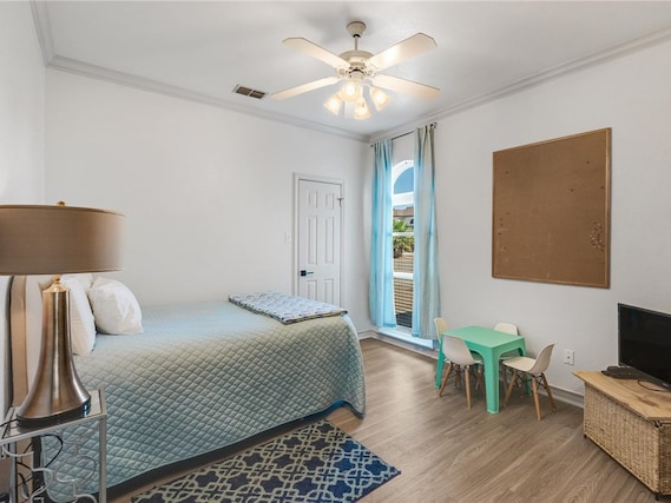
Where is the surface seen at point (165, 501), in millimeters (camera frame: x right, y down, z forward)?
(-885, 1307, 1800)

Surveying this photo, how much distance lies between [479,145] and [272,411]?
3.05 meters

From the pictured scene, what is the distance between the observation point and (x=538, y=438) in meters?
2.30

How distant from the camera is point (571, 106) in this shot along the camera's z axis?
275 cm

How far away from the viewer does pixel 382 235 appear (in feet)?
14.6

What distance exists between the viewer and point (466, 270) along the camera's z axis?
3.55m

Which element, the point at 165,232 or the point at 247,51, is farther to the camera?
the point at 165,232

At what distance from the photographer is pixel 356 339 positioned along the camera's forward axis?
2685 millimetres

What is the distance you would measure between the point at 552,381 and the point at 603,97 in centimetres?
233

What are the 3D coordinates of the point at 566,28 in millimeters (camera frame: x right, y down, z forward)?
(1557, -1498, 2271)

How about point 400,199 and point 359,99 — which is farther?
point 400,199

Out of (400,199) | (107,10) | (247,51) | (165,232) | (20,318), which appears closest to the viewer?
(20,318)

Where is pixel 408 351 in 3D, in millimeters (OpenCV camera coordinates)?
(896, 1222, 4150)

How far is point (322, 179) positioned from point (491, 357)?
109 inches

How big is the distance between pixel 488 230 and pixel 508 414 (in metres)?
1.65

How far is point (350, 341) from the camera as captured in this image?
8.84 feet

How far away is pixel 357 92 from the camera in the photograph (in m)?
2.28

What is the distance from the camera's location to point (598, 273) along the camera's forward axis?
260cm

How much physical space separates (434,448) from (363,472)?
54cm

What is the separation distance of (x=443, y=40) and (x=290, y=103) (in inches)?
66.3

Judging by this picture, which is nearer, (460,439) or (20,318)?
(20,318)

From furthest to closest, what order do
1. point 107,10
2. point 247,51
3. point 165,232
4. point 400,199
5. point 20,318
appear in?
point 400,199 > point 165,232 > point 247,51 > point 107,10 > point 20,318

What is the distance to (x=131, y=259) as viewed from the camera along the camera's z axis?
3.11 m
